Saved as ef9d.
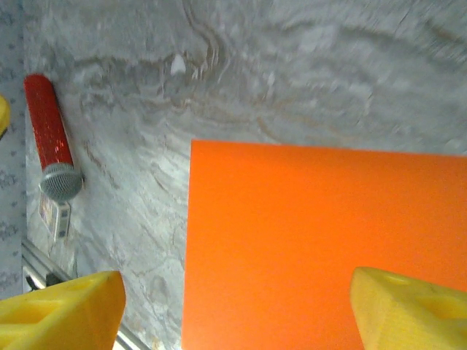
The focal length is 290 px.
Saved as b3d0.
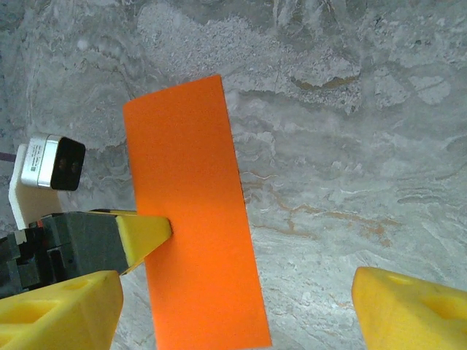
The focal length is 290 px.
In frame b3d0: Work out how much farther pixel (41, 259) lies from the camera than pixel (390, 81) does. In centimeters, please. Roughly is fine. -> The gap is 5 centimeters.
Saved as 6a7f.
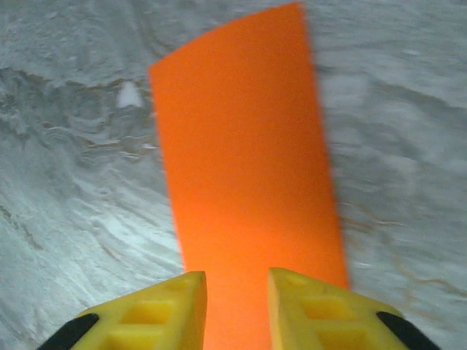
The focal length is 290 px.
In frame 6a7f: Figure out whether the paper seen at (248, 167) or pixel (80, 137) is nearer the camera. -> the paper seen at (248, 167)
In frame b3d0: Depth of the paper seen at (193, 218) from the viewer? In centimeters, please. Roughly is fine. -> About 22 centimeters.
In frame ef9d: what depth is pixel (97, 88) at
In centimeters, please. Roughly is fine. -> I'd say 37 centimeters.
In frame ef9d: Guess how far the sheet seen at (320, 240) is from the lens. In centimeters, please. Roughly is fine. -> That's 17 centimeters.
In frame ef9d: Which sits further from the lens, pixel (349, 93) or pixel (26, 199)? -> Pixel (26, 199) is more distant.
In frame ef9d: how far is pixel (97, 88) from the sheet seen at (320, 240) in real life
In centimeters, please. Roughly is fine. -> My estimate is 34 centimeters.
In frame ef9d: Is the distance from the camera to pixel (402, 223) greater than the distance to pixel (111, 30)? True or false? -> False.
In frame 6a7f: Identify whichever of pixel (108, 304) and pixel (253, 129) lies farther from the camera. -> Pixel (253, 129) is the farther one.
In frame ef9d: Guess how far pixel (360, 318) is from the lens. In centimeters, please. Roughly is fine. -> It's about 9 centimeters away.
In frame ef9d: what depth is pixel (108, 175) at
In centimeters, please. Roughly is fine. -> It's about 35 centimeters away.
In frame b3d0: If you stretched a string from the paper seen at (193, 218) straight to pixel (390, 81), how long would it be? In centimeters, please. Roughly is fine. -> Somewhere around 15 centimeters.
